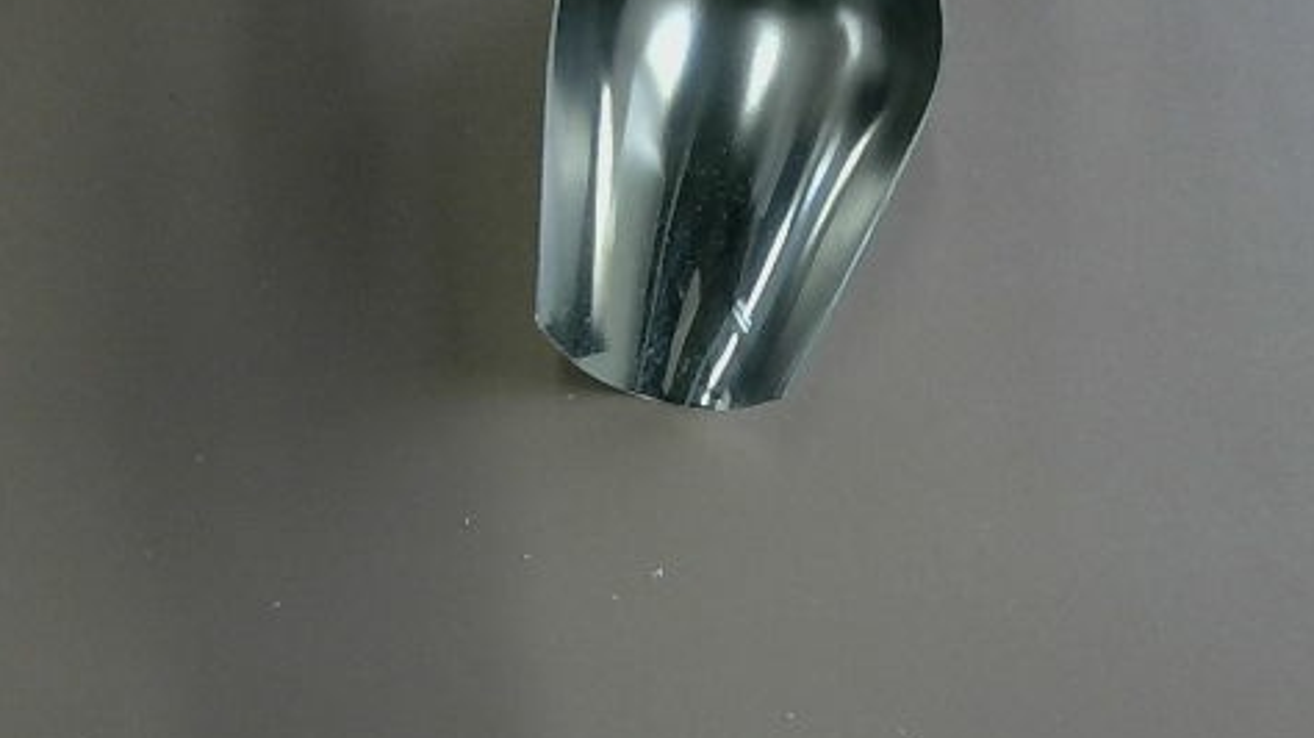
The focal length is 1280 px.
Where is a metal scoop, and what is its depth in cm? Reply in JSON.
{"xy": [744, 34], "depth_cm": 32.7}
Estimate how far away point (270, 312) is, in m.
0.344
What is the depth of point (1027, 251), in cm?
36.2
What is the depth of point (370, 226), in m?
0.347
